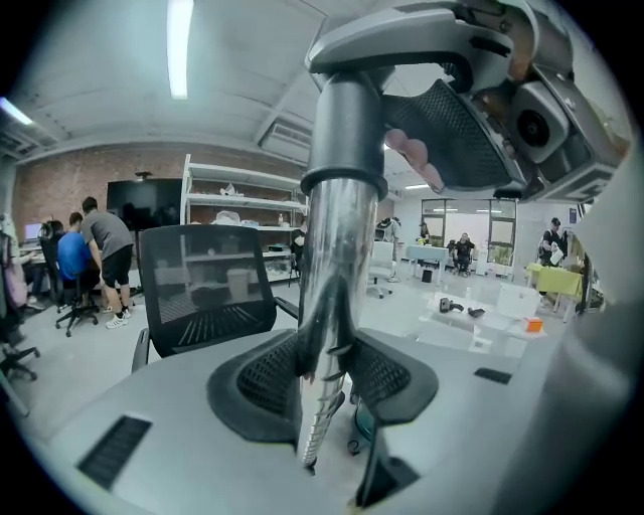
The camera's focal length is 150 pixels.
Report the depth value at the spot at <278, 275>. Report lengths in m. Approx. 2.717 m
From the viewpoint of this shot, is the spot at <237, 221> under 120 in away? Yes
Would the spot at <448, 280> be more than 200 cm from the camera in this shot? Yes
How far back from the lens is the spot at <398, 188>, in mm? Approx. 5333 mm
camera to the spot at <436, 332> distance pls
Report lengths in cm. Approx. 111.6 cm
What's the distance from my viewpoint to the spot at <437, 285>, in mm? Approx. 2981 mm
